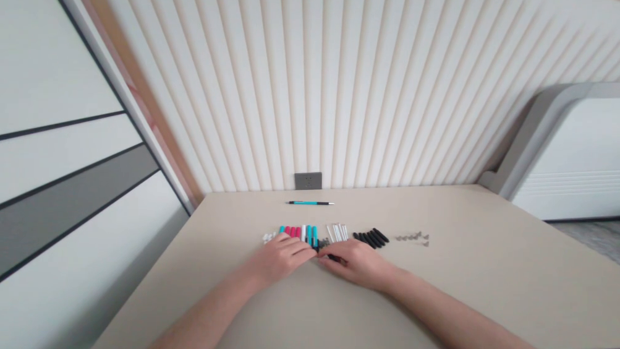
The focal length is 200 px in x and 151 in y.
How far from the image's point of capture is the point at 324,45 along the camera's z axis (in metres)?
0.374

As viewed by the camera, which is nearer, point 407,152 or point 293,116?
point 293,116

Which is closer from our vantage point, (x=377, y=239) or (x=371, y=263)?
(x=371, y=263)

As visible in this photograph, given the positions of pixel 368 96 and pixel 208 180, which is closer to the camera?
pixel 368 96

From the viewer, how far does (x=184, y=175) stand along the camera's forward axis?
2.003ft

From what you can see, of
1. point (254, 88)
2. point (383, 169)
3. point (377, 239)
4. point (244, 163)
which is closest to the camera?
point (254, 88)

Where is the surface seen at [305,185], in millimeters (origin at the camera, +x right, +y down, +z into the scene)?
(-15, 45, 659)

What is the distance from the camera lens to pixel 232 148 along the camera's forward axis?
54.0cm

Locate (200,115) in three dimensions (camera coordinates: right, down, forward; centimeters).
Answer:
(-27.2, -19.5, 46.0)

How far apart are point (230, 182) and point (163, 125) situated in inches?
11.02

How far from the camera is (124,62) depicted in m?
0.361

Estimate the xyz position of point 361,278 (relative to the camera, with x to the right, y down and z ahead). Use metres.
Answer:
(0.085, 0.226, 0.352)

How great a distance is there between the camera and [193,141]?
1.690 feet

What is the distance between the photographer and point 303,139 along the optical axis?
539 millimetres

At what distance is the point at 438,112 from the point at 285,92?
1.354 ft

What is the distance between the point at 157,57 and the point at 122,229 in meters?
0.557

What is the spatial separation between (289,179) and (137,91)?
47.9cm

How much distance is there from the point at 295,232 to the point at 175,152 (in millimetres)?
439

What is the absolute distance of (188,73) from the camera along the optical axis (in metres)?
0.391

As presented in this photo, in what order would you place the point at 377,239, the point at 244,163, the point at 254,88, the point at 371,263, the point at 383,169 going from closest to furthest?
1. the point at 371,263
2. the point at 254,88
3. the point at 377,239
4. the point at 244,163
5. the point at 383,169

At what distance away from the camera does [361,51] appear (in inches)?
15.29

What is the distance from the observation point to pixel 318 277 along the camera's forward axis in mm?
391

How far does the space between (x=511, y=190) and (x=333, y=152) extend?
590 millimetres
